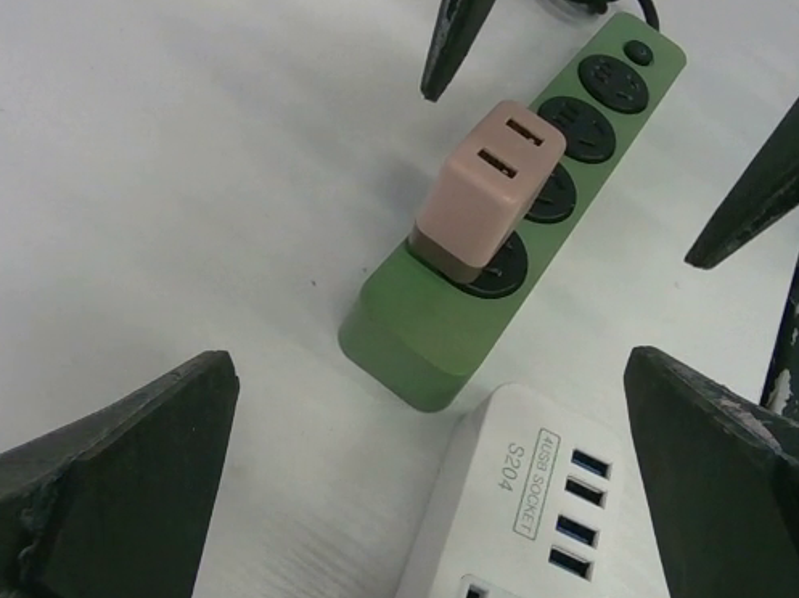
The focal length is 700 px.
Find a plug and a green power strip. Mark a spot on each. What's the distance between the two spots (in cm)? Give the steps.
Plug: pixel (502, 161), depth ≈ 20.1 cm
Green power strip: pixel (422, 330), depth ≈ 21.7 cm
Difference in the image plane ≈ 5.5 cm
Depth difference = 21.7 - 20.1 = 1.6 cm
Straight-line distance = sqrt(difference in the image plane^2 + depth difference^2) = sqrt(5.5^2 + 1.6^2) = 5.7 cm
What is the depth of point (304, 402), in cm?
22.2
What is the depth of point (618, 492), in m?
0.208
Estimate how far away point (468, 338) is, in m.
0.222
